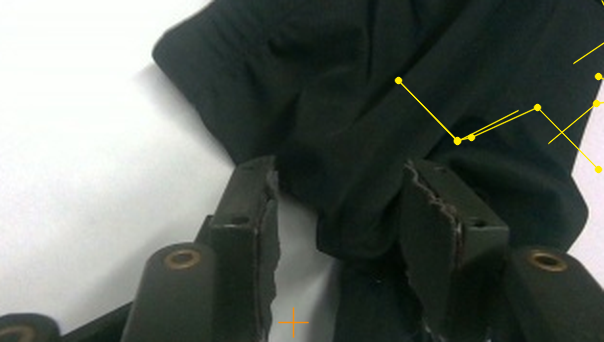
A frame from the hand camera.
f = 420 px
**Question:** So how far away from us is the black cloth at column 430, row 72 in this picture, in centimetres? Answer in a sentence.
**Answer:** From where the picture was taken, the black cloth at column 430, row 72 is about 18.4 cm away.

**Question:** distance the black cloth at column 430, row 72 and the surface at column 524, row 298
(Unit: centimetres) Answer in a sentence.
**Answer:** The distance separating the black cloth at column 430, row 72 and the surface at column 524, row 298 is roughly 13.8 cm.

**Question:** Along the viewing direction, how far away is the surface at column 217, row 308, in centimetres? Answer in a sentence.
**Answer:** The surface at column 217, row 308 lies at roughly 6.4 cm from the camera.

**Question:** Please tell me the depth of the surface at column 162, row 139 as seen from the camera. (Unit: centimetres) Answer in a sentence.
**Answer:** By my estimate, the surface at column 162, row 139 is 16.7 cm from the camera.

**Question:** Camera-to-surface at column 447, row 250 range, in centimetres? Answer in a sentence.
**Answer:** From the lens, the surface at column 447, row 250 is about 7.8 cm away.

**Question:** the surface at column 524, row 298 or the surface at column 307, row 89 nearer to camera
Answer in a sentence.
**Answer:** The surface at column 524, row 298 and the surface at column 307, row 89 differ in depth, and the closer of them is the surface at column 524, row 298.

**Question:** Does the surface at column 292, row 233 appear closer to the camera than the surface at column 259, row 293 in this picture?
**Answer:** no

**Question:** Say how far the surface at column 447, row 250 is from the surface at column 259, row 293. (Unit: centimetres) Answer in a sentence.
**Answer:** Measured in 3D, the distance from the surface at column 447, row 250 to the surface at column 259, row 293 is 3.6 cm.

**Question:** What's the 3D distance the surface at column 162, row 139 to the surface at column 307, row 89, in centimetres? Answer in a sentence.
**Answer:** As the crow flies, the surface at column 162, row 139 to the surface at column 307, row 89 is 6.3 cm.

